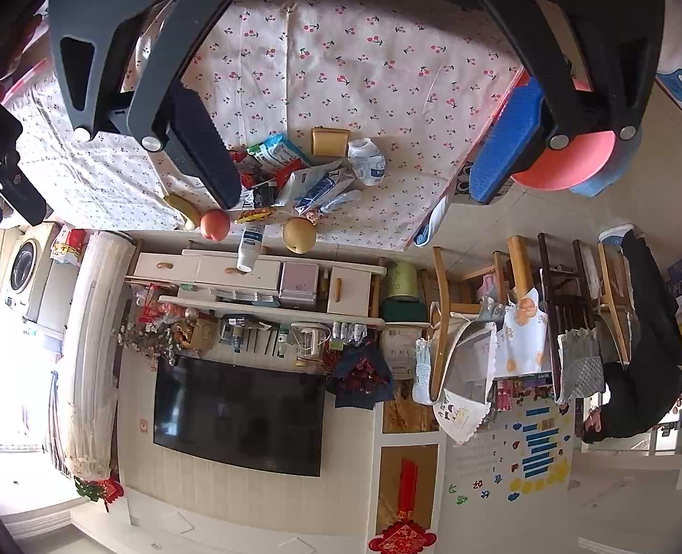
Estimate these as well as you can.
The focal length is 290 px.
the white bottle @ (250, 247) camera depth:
62.5 centimeters.
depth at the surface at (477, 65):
25.9 centimeters.
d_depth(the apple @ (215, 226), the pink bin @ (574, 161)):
27.8 centimeters.
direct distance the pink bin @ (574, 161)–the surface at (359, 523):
222.0 centimeters.
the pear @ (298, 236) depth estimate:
63.9 centimeters.
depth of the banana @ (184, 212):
59.8 centimeters.
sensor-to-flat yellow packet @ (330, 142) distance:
42.5 centimeters.
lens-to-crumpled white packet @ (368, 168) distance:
46.1 centimeters.
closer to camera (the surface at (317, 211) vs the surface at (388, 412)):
The surface at (317, 211).
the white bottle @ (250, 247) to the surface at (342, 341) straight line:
114.6 centimeters.
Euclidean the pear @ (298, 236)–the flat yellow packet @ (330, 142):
25.9 centimeters.
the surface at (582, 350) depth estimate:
100.3 centimeters.
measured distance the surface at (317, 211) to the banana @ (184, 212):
32.8 centimeters.
